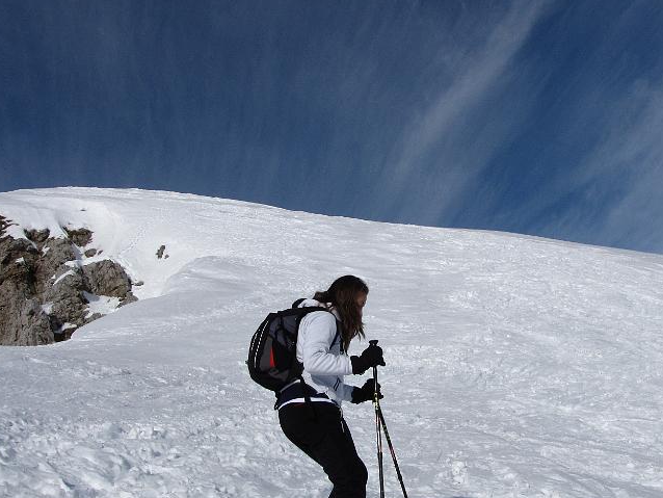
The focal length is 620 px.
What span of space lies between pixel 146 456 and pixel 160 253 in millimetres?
28073

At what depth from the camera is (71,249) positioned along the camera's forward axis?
121ft

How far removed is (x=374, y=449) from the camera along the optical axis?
874 centimetres

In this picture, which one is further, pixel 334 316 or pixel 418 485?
pixel 418 485

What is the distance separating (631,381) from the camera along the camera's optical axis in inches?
530

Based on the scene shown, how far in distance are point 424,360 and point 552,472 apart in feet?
22.9

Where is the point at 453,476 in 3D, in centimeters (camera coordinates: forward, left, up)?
(767, -155, -289)

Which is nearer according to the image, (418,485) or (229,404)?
(418,485)

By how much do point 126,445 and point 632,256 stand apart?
28522 mm

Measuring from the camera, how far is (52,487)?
583 centimetres

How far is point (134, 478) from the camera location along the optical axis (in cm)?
639

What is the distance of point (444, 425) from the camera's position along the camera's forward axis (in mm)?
10289

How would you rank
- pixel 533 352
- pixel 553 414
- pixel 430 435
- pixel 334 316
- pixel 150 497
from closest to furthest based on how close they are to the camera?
1. pixel 334 316
2. pixel 150 497
3. pixel 430 435
4. pixel 553 414
5. pixel 533 352

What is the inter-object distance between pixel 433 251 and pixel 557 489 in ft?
70.8

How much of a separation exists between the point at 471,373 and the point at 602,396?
2789mm

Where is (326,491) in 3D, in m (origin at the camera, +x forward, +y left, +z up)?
(6.78, 0.05, -2.71)

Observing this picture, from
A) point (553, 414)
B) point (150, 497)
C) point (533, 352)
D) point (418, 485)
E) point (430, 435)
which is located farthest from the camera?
point (533, 352)

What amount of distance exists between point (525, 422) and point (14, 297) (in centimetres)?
3256

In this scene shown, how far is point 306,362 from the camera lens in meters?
4.52

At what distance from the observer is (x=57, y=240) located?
37.5 meters

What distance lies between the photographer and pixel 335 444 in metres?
4.58

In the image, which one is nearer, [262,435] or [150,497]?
[150,497]

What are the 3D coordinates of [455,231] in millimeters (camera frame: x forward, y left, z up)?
(34446, -6962, 959)
